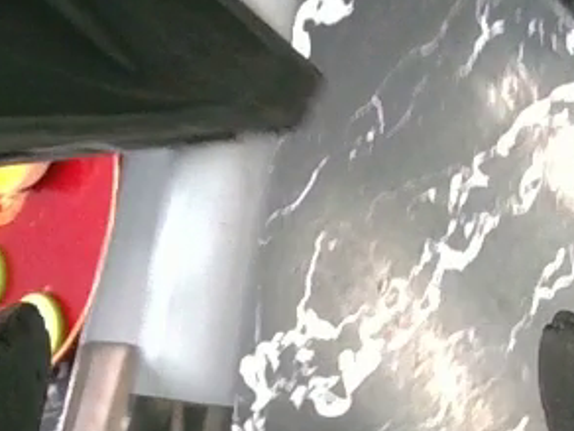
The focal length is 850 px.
Operator: whats closer to the camera the spot at <244, 229> or the spot at <506, 42>
Tell me briefly.
Robot: The spot at <244, 229> sits closer.
Operator: At what distance from the camera does the spot at <396, 203> appear? In centimetres, please. Tell me briefly.
Robot: That's 40.8 cm.
Operator: The spot at <217, 416> or the spot at <409, 331>: which one is nearer the camera? Tell me briefly.
Robot: The spot at <217, 416>, by the look of it.
Operator: Tell me the distance from the camera to the spot at <354, 164>. In centimetres, please. Tell me briefly.
Robot: Estimated at 42.2 cm.
Operator: Measure how far the spot at <409, 331> and the spot at <506, 42> are from each other. In centimetres, please. Tell me briefly.
Robot: About 14.0 cm, straight-line.
Operator: For this image, determine the depth of the spot at <435, 229>. In centimetres, please. Tell me briefly.
Robot: The spot at <435, 229> sits about 39.5 cm away.
